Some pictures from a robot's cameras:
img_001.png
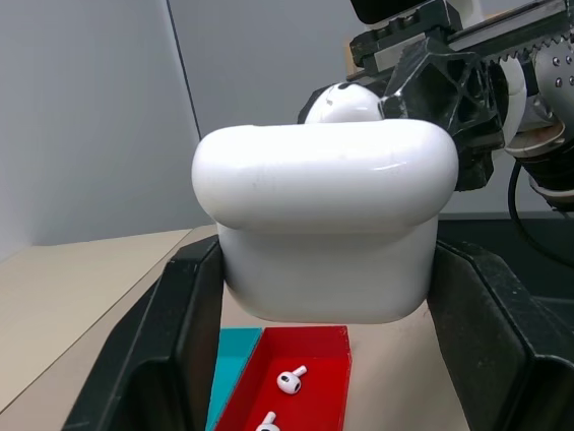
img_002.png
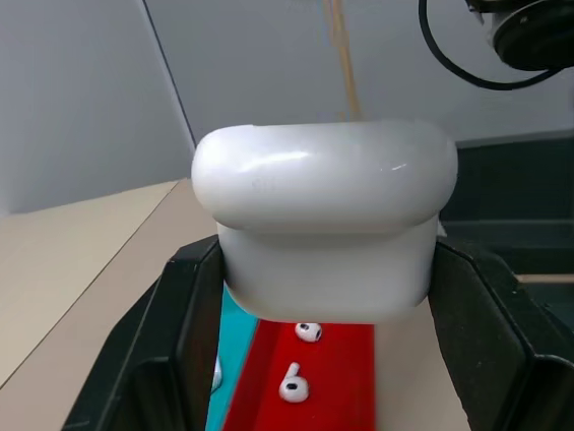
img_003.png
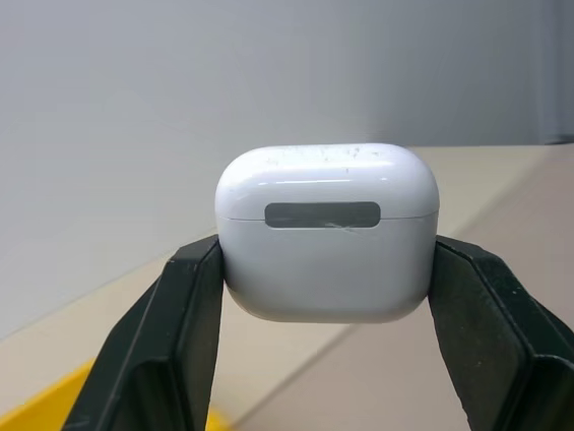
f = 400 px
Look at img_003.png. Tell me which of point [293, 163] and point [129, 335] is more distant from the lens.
point [293, 163]
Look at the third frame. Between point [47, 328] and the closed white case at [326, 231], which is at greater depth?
point [47, 328]
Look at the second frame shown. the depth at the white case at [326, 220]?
7.6 cm
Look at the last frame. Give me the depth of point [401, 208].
8.3 cm
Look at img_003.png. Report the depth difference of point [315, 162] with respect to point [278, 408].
-20.7 cm
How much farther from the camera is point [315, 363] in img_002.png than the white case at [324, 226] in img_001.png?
18.7 cm
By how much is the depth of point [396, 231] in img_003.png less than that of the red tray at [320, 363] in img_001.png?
24.7 cm
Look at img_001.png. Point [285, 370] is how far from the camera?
32.9 cm
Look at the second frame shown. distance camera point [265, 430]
22.5 cm
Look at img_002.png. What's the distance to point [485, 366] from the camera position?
6.8 cm
